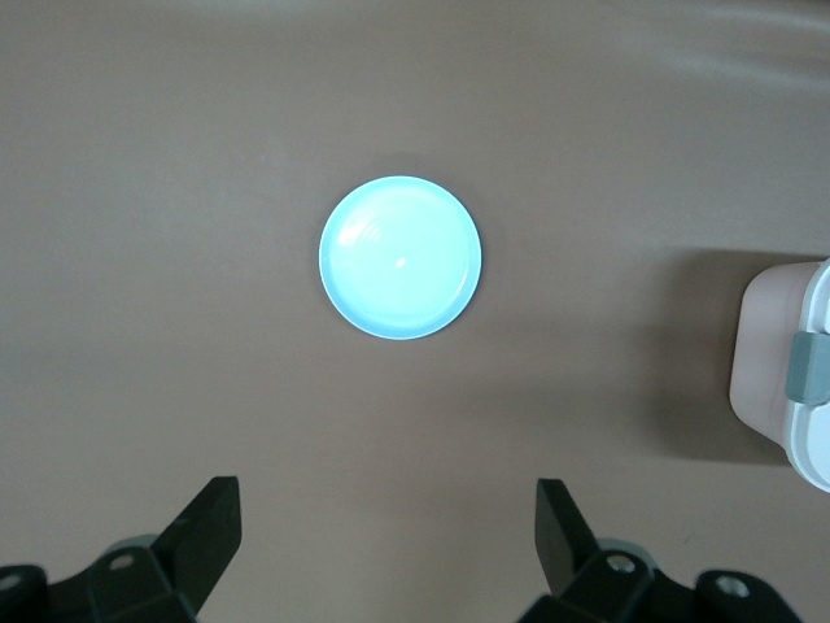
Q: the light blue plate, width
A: 18.8 centimetres
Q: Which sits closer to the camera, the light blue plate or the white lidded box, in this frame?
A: the white lidded box
